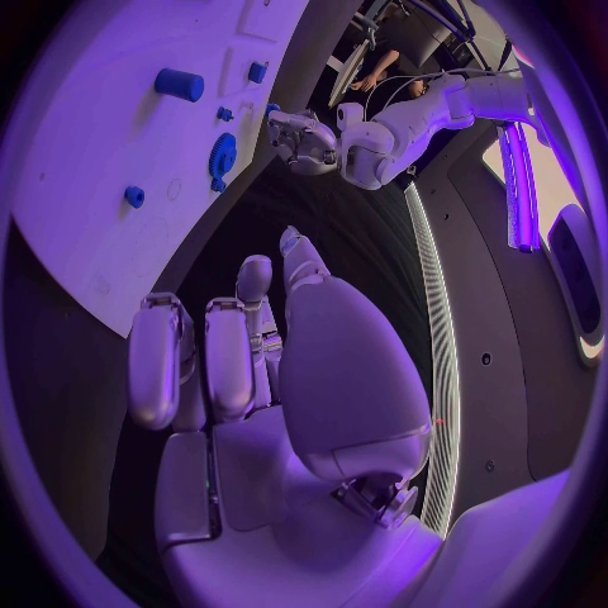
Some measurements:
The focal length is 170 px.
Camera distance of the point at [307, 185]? 101.7cm
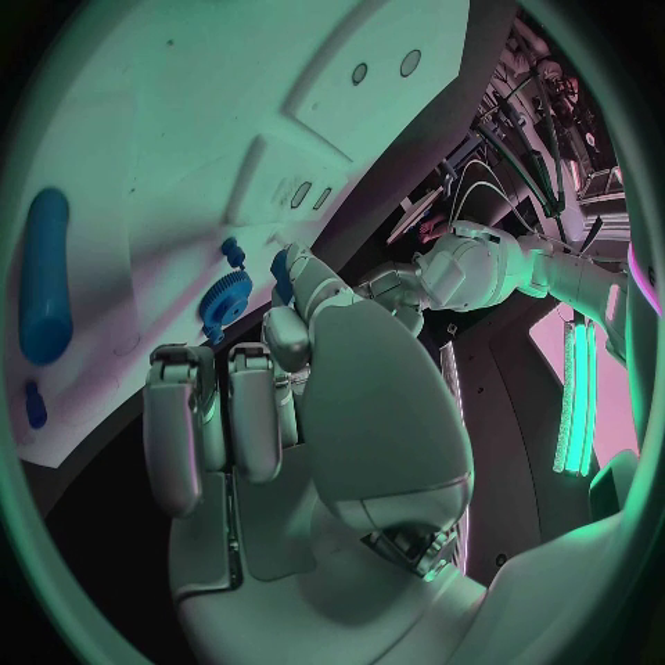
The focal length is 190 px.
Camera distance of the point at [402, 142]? 18.3cm
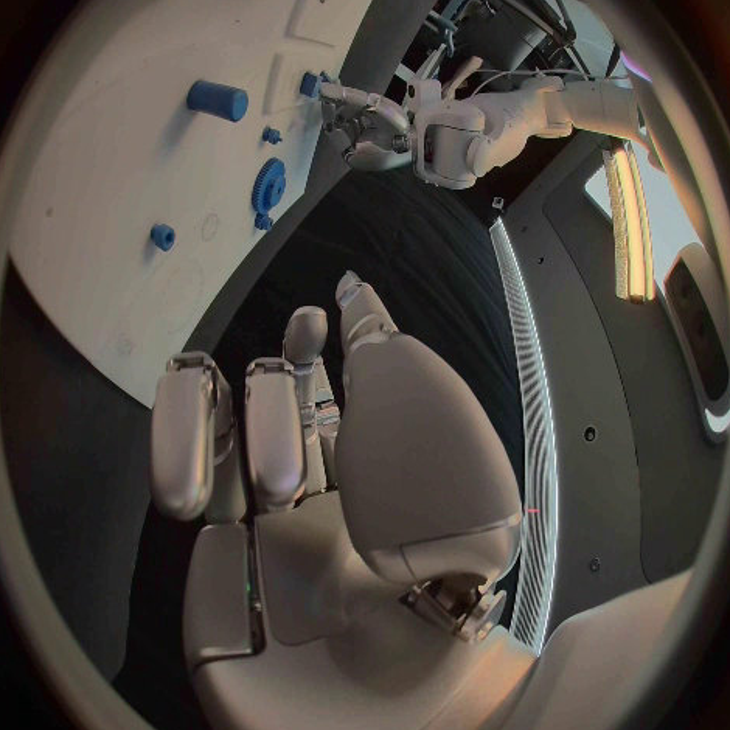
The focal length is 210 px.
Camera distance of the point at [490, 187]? 231.6cm
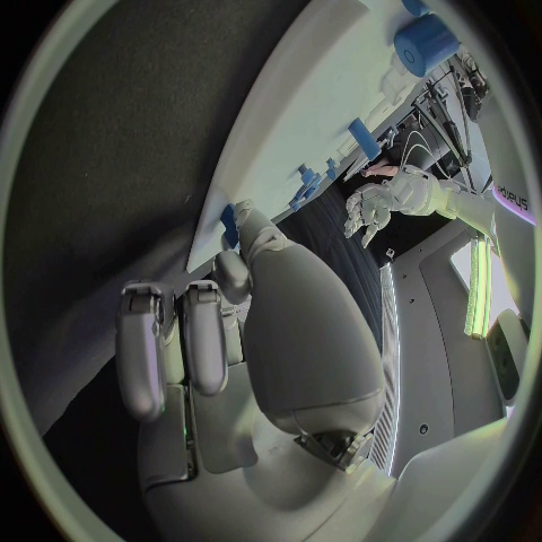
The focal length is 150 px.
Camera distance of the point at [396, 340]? 134.3cm
